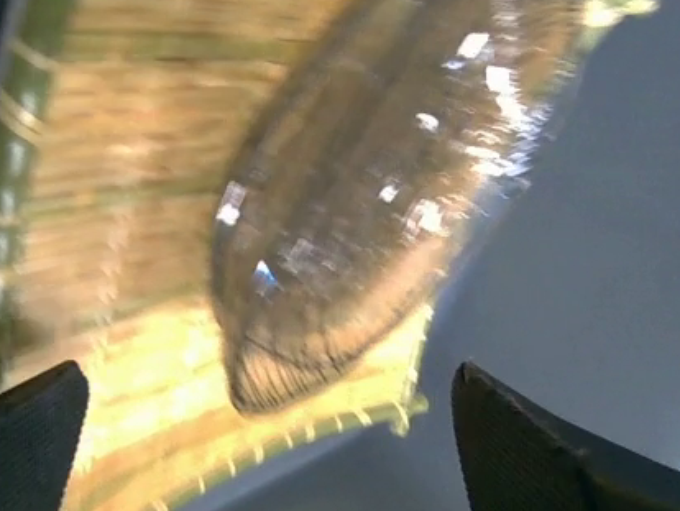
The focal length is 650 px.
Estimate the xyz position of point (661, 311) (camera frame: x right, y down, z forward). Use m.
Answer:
(0.135, 0.024, 0.280)

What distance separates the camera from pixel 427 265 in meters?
0.256

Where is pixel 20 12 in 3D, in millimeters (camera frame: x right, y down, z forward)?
(-51, -39, 101)

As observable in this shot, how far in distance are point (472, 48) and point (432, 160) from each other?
0.119ft

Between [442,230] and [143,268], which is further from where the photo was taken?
[442,230]

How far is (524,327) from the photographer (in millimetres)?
311

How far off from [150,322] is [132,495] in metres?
0.072

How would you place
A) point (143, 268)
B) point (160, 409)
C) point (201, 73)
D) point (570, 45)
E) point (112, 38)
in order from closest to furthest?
1. point (112, 38)
2. point (201, 73)
3. point (143, 268)
4. point (160, 409)
5. point (570, 45)

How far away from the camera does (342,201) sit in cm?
19.0

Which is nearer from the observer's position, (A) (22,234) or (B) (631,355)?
(A) (22,234)

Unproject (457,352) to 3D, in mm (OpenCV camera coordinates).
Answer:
(59, 49, 330)

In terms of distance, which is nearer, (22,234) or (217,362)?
(22,234)

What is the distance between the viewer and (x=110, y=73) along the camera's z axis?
12.0 centimetres

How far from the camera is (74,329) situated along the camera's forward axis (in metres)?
0.150

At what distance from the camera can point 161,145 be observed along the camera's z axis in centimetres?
14.1

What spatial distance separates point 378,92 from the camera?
0.177 meters

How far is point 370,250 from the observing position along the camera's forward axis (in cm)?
21.6

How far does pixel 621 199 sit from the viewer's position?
0.920ft

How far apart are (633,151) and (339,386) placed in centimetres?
15.6

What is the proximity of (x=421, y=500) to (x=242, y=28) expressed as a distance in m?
0.258

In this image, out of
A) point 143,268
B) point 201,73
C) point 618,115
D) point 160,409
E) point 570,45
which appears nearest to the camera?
point 201,73

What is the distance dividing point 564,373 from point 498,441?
0.207 m

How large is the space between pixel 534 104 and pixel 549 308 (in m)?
0.101
